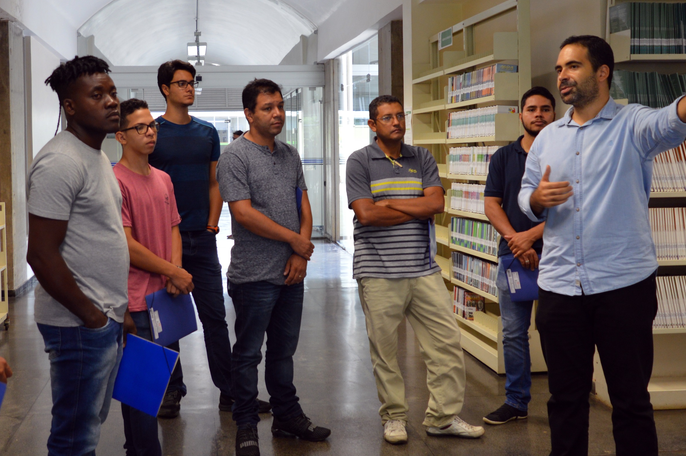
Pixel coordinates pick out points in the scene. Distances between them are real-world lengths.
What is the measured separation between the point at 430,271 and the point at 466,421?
0.91m

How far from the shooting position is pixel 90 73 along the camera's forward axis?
7.27 ft

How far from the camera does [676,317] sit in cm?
433

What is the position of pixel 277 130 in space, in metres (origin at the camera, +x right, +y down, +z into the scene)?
(-0.32, -0.48, 3.56)

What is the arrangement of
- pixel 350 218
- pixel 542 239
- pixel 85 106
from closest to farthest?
1. pixel 85 106
2. pixel 542 239
3. pixel 350 218

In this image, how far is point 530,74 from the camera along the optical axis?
504 cm

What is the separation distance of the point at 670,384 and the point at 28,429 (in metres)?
3.60

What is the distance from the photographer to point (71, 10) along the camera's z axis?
975cm

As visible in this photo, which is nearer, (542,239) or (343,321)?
(542,239)

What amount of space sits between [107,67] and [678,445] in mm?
3218

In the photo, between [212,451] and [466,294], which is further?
[466,294]

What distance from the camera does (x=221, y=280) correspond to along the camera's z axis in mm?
3812

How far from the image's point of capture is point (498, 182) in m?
4.00

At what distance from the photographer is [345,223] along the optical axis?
1209 centimetres

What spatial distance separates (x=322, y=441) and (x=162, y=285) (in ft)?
4.05

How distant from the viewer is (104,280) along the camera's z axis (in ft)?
7.28

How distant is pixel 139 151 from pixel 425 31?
424 centimetres

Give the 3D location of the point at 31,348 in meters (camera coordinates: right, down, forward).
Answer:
(-2.36, 0.91, 5.49)

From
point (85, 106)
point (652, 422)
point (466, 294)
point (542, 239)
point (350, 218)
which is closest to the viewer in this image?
point (85, 106)

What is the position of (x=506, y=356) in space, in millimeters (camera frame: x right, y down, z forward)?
(871, 683, 4099)

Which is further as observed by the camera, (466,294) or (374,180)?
(466,294)

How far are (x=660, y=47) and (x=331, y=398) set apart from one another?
2.76 meters

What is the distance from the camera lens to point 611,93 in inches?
163
